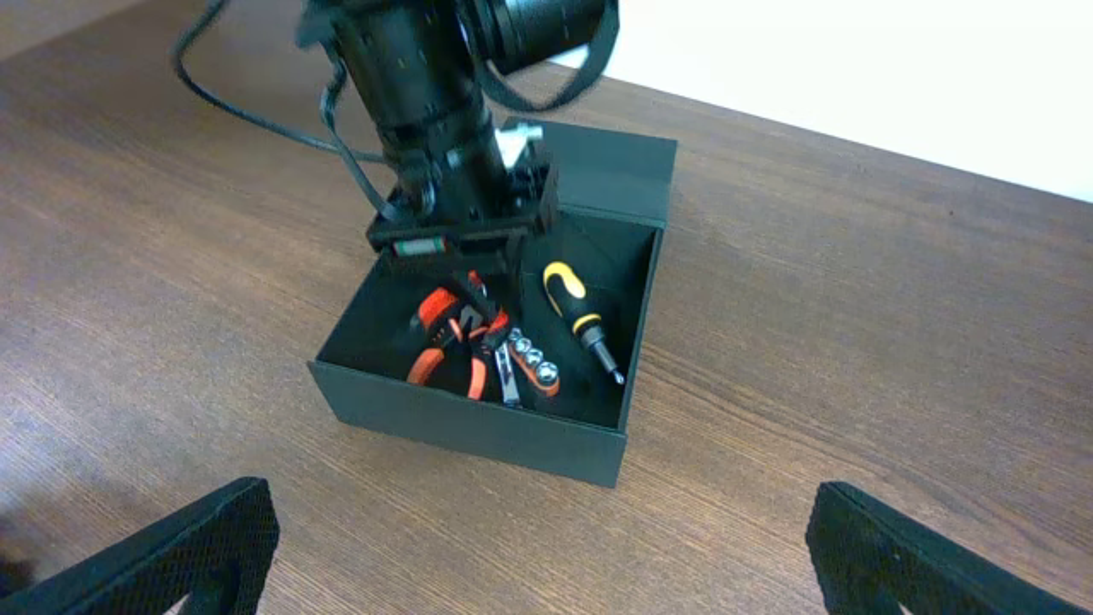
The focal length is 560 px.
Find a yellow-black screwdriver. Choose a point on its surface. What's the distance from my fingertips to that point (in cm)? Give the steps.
Where the fingertips would meet: at (540, 509), depth ≈ 9.5 cm
Yellow-black screwdriver: at (567, 292), depth ≈ 44.8 cm
Forward = object depth − fingertip depth = 44.8 − 9.5 = 35.3 cm
Right of the fingertips ≈ 2.1 cm
Down from the fingertips ≈ -4.5 cm
Straight-line distance = √(forward² + right² + down²) = √(35.3² + 2.1² + (-4.5)²) = 35.6 cm
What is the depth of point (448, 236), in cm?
30.3
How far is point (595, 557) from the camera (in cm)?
34.6
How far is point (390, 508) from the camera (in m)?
0.366
